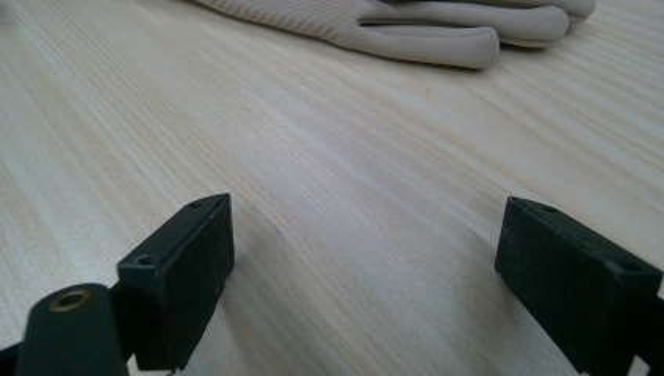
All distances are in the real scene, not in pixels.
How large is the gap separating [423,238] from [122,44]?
0.154 meters

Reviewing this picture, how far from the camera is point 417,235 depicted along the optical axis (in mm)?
109

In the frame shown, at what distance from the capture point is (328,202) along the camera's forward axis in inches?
4.49

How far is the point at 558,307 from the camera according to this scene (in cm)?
6.9

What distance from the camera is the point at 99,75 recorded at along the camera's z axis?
14.2 centimetres

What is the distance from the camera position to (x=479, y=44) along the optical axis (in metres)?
0.139

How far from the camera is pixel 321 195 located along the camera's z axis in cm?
11.5

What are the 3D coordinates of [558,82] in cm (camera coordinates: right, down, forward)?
(9.5, -4.4, 14.2)

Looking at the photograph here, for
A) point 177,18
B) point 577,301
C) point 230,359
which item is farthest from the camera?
point 177,18

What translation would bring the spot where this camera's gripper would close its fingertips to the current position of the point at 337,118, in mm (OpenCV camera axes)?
(-7, -33, 19)

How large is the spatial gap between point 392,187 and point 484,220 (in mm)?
32

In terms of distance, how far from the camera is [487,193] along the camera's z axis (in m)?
0.116

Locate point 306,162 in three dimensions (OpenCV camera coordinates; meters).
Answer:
(-0.009, -0.009, 0.122)

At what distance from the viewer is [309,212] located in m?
0.112

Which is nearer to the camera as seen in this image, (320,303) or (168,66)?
(320,303)

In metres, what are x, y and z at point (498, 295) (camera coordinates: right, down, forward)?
(0.049, 0.032, 0.100)

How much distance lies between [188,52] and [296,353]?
0.131 m

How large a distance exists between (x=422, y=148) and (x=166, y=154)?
0.093 meters

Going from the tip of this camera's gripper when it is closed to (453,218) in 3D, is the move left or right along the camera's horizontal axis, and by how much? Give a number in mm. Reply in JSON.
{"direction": "right", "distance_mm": 31}

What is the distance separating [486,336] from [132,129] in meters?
0.139

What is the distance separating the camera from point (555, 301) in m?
0.069

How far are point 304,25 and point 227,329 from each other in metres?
0.126

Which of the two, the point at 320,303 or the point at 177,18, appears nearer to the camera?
the point at 320,303

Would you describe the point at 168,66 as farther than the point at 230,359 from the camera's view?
Yes

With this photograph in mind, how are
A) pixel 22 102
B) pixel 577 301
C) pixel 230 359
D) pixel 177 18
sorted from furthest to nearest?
pixel 177 18, pixel 22 102, pixel 230 359, pixel 577 301

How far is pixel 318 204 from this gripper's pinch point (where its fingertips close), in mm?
13

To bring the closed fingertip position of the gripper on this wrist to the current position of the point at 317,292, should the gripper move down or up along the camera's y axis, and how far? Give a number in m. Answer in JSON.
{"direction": "down", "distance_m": 0.024}
